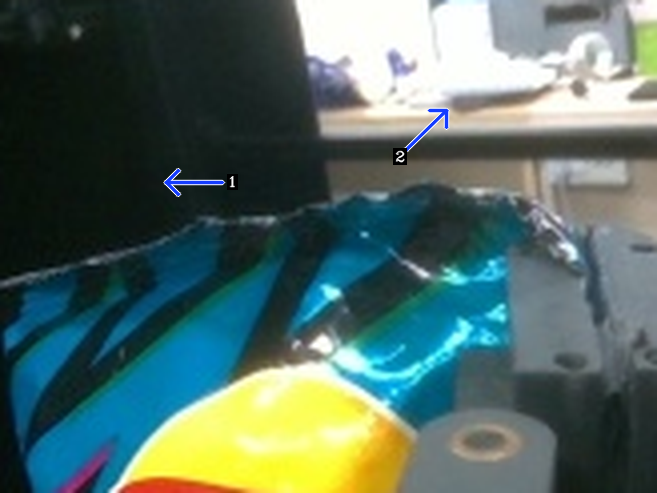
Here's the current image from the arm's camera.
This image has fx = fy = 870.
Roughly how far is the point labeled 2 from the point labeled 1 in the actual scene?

0.58 meters.

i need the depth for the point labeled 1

1.58 meters.

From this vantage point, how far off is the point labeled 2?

1.79 meters.

